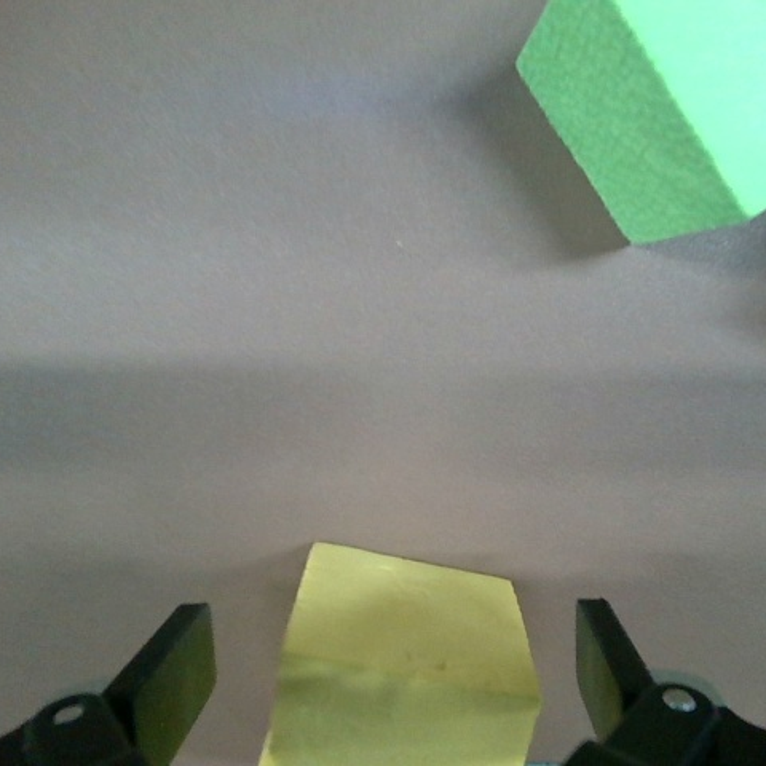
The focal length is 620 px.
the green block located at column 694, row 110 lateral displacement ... Right: 6.0 cm
